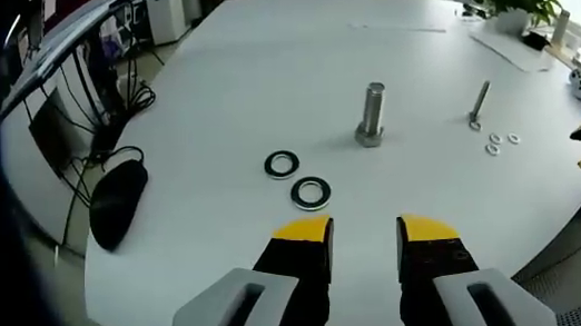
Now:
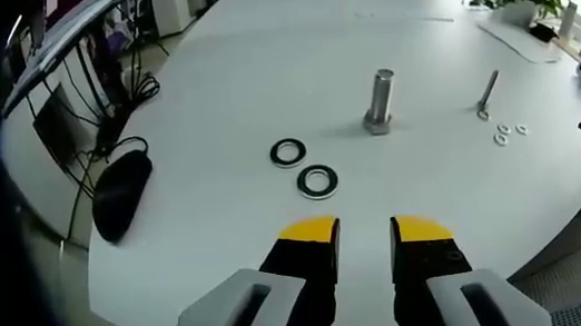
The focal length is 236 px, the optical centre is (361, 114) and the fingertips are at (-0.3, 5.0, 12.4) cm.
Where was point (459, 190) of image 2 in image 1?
[451, 200]
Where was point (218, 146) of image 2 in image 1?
[213, 157]
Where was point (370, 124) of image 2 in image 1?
[362, 136]
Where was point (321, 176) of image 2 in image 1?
[314, 188]
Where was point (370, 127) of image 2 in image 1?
[362, 140]
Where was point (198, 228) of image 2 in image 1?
[193, 236]
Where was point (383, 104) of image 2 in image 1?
[375, 116]
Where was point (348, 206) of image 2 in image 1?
[342, 216]
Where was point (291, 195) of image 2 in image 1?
[284, 206]
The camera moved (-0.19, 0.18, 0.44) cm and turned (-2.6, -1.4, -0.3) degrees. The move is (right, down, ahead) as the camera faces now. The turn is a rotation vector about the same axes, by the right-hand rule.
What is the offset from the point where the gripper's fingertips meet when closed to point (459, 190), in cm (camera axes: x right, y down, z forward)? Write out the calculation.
In image 1: (451, 200)
Lens distortion: too large to triangulate
Depth by eye: about 20.4 cm
Right of the camera: about 9.3 cm
Down from the camera: about 7.3 cm
From the fingertips = (right, down, depth) - fingertips = (9.3, 7.3, 20.4) - (-0.3, 5.0, 12.4) = (9.6, 2.3, 8.0) cm
Would closing now pinch that exact spot? no
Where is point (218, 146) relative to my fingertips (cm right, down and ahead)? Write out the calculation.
In image 1: (213, 157)
Lens distortion: too large to triangulate
Depth by eye: about 21.9 cm
Right of the camera: about -15.4 cm
Down from the camera: about 3.4 cm
From the fingertips = (right, down, depth) - fingertips = (-15.4, 3.4, 21.9) - (-0.3, 5.0, 12.4) = (-15.1, -1.6, 9.5) cm
Would closing now pinch that exact spot? no
